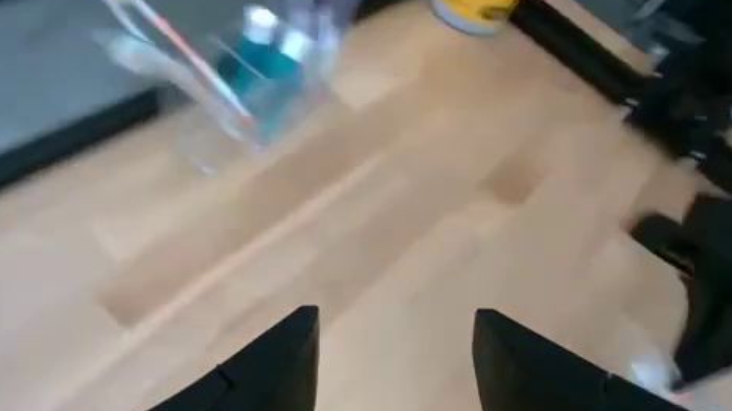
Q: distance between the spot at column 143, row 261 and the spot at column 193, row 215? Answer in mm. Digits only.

56

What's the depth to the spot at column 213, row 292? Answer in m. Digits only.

0.381

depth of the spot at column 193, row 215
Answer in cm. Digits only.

41.2

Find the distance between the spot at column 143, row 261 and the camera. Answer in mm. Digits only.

376

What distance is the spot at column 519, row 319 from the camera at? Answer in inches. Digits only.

18.2

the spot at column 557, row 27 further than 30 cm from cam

yes

